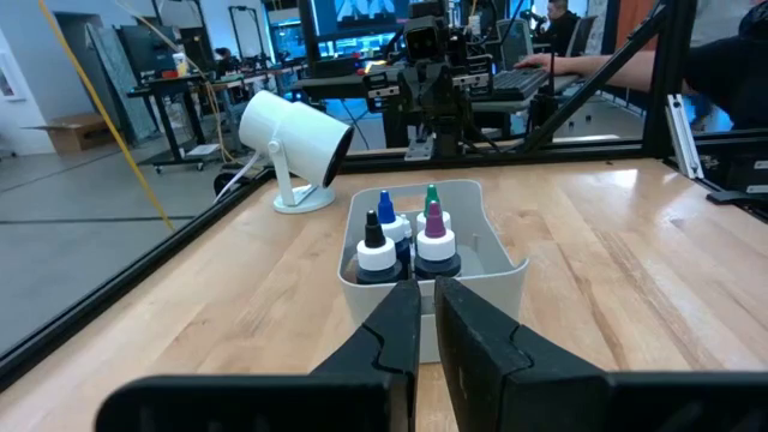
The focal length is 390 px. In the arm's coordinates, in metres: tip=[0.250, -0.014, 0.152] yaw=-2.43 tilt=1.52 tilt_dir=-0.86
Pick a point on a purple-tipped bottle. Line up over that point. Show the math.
Purple-tipped bottle: pixel (438, 259)
Spot straight below the gripper: below the image
Error right in the image ≈ 0.020 m
Error up in the image ≈ 0.155 m
Image right, in the arm's axes = (cos(yaw), sin(yaw)) = (cos(-2.43), sin(-2.43)) = (-0.757, -0.653)
Image up, in the arm's axes = (-sin(yaw), cos(yaw)) = (0.653, -0.757)
Move = error right · image right + error up · image up = 0.020 · (-0.757, -0.653) + 0.155 · (0.653, -0.757) = (0.086, -0.130) m
New position = tip + move = (0.250, -0.014) + (0.086, -0.130) = (0.336, -0.144) m
Distance to move = √(0.086² + (-0.130)²) = 0.156 m
Lined up before the move (within 0.02 m)? 0.156 ≥ 0.02, so no
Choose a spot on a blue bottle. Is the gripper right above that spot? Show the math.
Blue bottle: pixel (393, 227)
Spot straight below the gripper: below the image
Error right in the image ≈ -0.011 m
Error up in the image ≈ 0.188 m
Image right, in the arm's axes = (cos(yaw), sin(yaw)) = (cos(-2.43), sin(-2.43)) = (-0.757, -0.653)
Image up, in the arm's axes = (-sin(yaw), cos(yaw)) = (0.653, -0.757)
Move = error right · image right + error up · image up = -0.011 · (-0.757, -0.653) + 0.188 · (0.653, -0.757) = (0.131, -0.135) m
New position = tip + move = (0.250, -0.014) + (0.131, -0.135) = (0.381, -0.149) m
Distance to move = √(0.131² + (-0.135)²) = 0.188 m
Lined up (within 0.02 m)? 0.188 ≥ 0.02, so no
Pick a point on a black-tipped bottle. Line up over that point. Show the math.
Black-tipped bottle: pixel (379, 268)
Spot straight below the gripper: below the image
Error right in the image ≈ -0.023 m
Error up in the image ≈ 0.151 m
Image right, in the arm's axes = (cos(yaw), sin(yaw)) = (cos(-2.43), sin(-2.43)) = (-0.757, -0.653)
Image up, in the arm's axes = (-sin(yaw), cos(yaw)) = (0.653, -0.757)
Move = error right · image right + error up · image up = -0.023 · (-0.757, -0.653) + 0.151 · (0.653, -0.757) = (0.116, -0.099) m
New position = tip + move = (0.250, -0.014) + (0.116, -0.099) = (0.366, -0.113) m
Distance to move = √(0.116² + (-0.099)²) = 0.153 m
Lined up before the move (within 0.02 m)? 0.153 ≥ 0.02, so no
